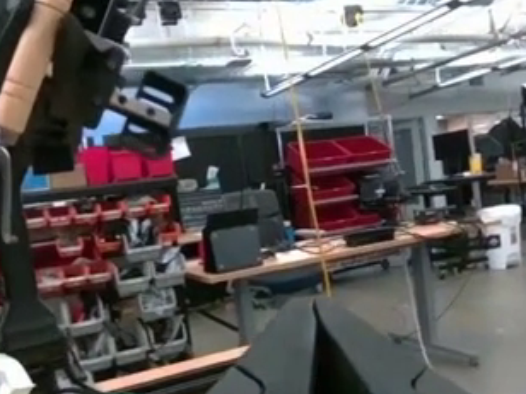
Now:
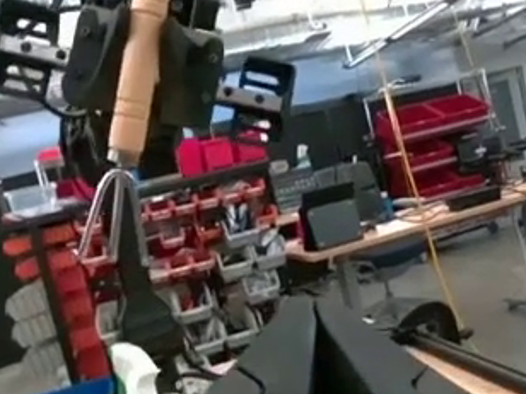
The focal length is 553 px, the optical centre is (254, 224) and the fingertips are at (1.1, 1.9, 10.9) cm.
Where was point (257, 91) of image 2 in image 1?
[150, 104]
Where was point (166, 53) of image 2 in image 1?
[62, 48]
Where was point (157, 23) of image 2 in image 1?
[57, 17]
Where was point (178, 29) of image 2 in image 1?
[79, 31]
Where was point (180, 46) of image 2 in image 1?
[78, 47]
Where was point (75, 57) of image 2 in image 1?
out of view
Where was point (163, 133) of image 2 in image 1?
[55, 128]
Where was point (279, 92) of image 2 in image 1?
[171, 109]
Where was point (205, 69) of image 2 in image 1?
[102, 74]
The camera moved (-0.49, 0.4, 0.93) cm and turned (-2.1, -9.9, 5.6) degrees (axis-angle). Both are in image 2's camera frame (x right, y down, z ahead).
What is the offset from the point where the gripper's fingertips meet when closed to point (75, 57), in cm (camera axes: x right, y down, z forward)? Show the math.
Match in image 1: out of view, so can't triangulate
Depth by eye ≈ 31.1 cm
Right of the camera = (x − centre x) × depth / focal length = (75 − 254) × 31.1 / 553 = -10.1 cm
Down from the camera = (y − centre y) × depth / focal length = (57 − 224) × 31.1 / 553 = -9.4 cm
From the fingertips = (right, down, depth) − fingertips = (-10.1, -9.4, 31.1) − (1.1, 1.9, 10.9) = (-11.2, -11.3, 20.2) cm
Between the fingers? no
